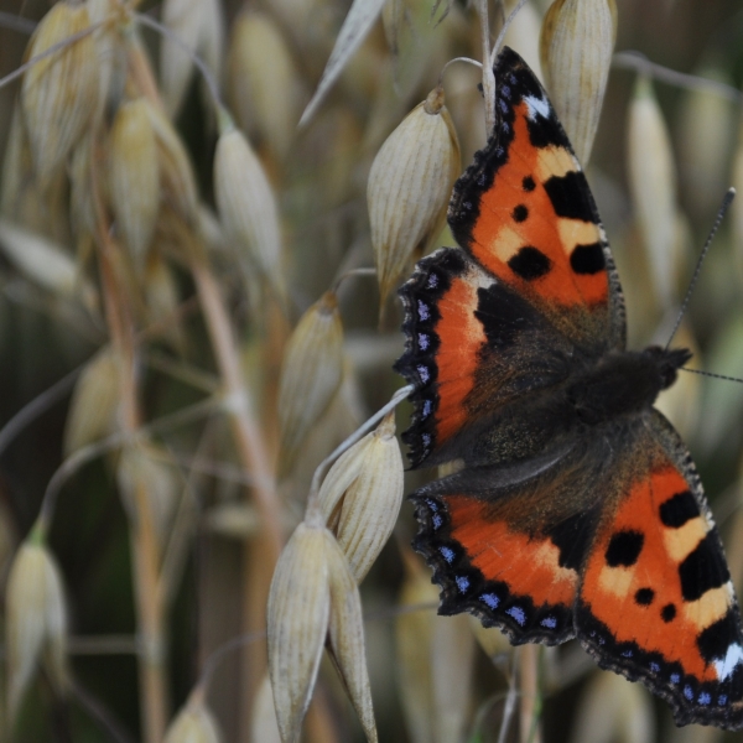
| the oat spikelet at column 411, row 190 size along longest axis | 1.8 centimeters |
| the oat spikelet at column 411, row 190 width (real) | 0.7 centimeters |
